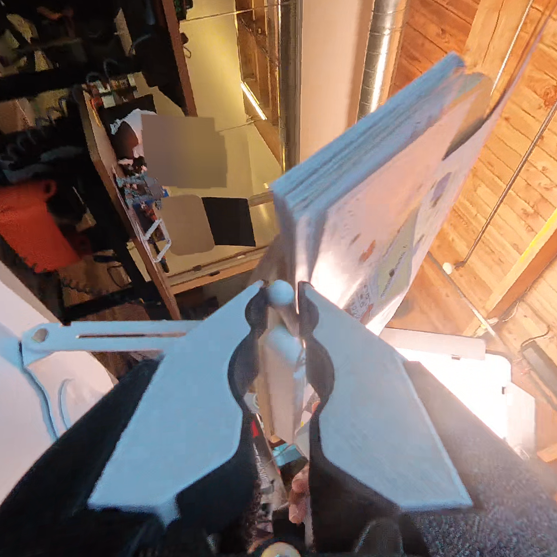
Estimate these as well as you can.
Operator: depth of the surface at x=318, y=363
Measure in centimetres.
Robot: 10.2
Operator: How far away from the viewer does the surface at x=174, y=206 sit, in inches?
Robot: 73.7
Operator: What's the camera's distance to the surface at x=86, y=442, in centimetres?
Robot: 7.2
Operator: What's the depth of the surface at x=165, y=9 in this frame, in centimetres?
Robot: 121.5
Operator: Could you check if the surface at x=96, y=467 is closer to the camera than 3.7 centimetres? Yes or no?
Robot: no
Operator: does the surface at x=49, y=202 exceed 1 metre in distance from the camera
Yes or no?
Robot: yes
